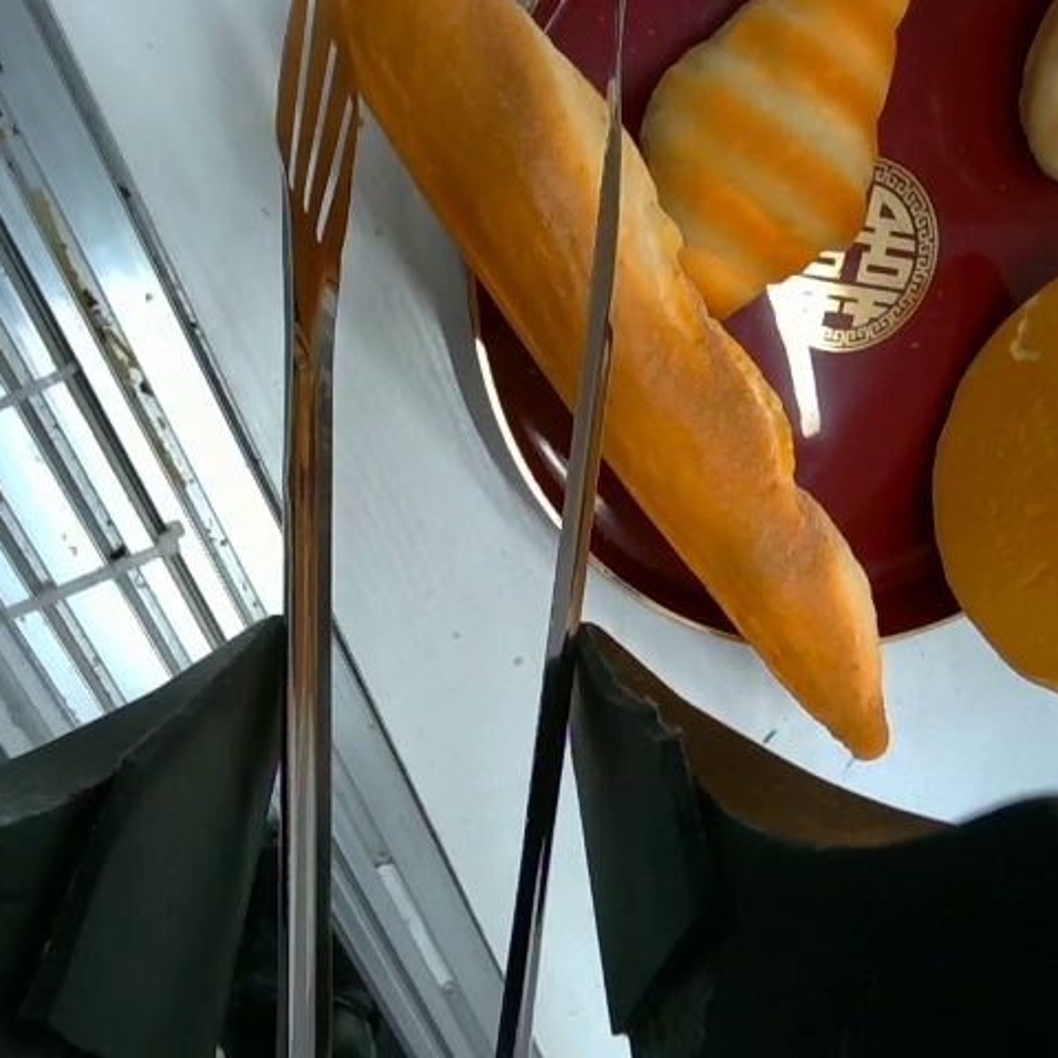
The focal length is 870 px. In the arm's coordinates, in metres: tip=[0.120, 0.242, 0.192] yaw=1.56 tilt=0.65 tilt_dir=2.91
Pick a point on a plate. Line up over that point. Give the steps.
Plate: at (970, 230)
Going straight down, the gripper lands at: (368, 463)
Gap right in the image ≈ 0.230 m
Gap up in the image ≈ 0.088 m
Image right, in the arm's axes = (cos(yaw), sin(yaw)) = (cos(1.56), sin(1.56)) = (0.011, 1.000)
Image up, in the arm's axes = (-sin(yaw), cos(yaw)) = (-1.000, 0.011)
Move = gap right × image right + gap up × image up = 0.230 × (0.011, 1.000) + 0.088 × (-1.000, 0.011) = (-0.085, 0.231) m
Target = tip + move = (0.120, 0.242) + (-0.085, 0.231) = (0.035, 0.473) m
Length of the move = √((-0.085)² + 0.231²) = 0.246 m
Already lined up (within 0.02 m)? 0.246 ≥ 0.02, so no
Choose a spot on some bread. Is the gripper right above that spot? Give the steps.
Bread: at (1052, 446)
Going straight down, the gripper lands at: (368, 463)
Gap right in the image ≈ 0.241 m
Gap up in the image ≈ 0.013 m
Image right, in the arm's axes = (cos(yaw), sin(yaw)) = (cos(1.56), sin(1.56)) = (0.011, 1.000)
Image up, in the arm's axes = (-sin(yaw), cos(yaw)) = (-1.000, 0.011)
Move = gap right × image right + gap up × image up = 0.241 × (0.011, 1.000) + 0.013 × (-1.000, 0.011) = (-0.010, 0.241) m
Target = tip + move = (0.120, 0.242) + (-0.010, 0.241) = (0.110, 0.483) m
Length of the move = √((-0.010)² + 0.241²) = 0.241 m
Lined up (within 0.02 m)? 0.241 ≥ 0.02, so no
